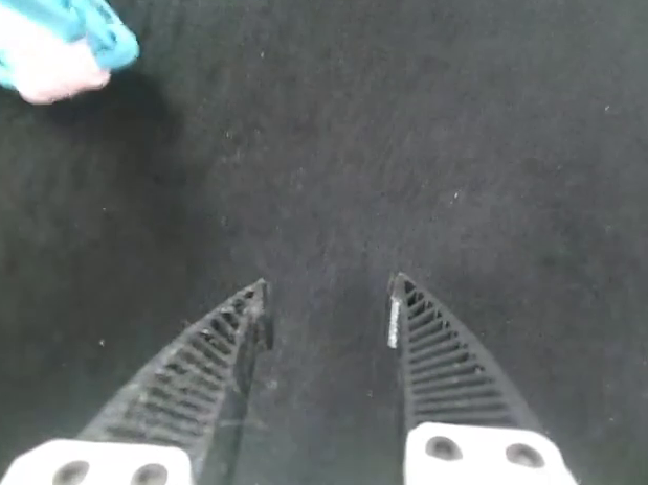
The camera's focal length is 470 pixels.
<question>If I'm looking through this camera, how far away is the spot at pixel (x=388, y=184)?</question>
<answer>Measured from the camera, the spot at pixel (x=388, y=184) is 18.2 centimeters away.</answer>
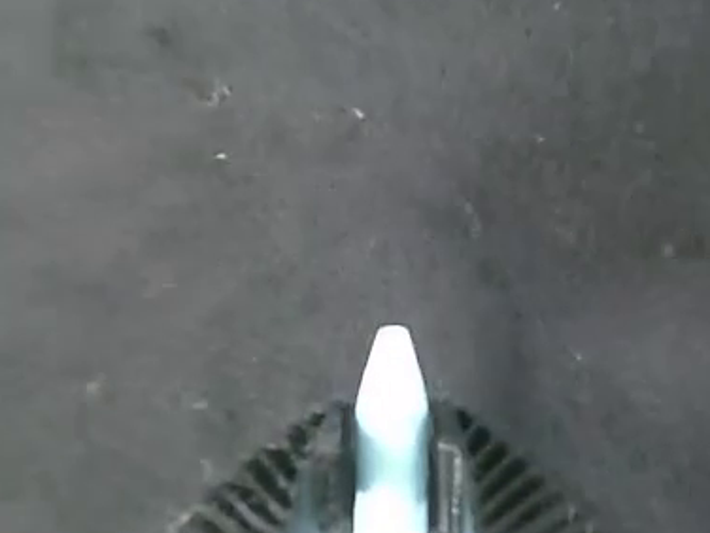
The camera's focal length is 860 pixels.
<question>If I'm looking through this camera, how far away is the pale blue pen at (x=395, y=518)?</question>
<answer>Measured from the camera, the pale blue pen at (x=395, y=518) is 12.7 centimeters away.</answer>
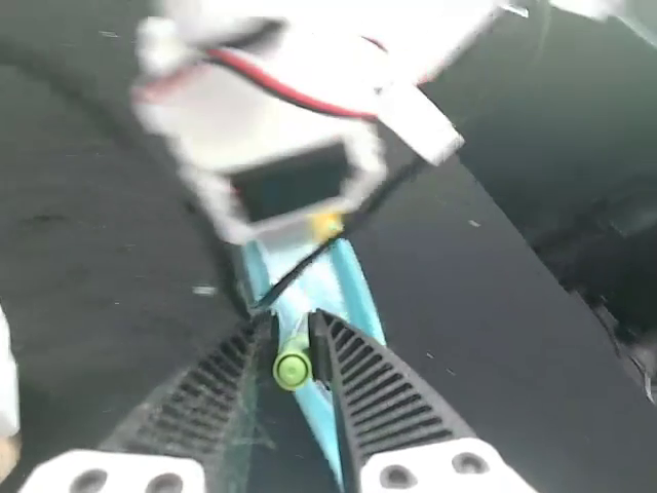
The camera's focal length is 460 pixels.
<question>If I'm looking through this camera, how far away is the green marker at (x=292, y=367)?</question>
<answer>Measured from the camera, the green marker at (x=292, y=367) is 12.5 centimeters away.</answer>
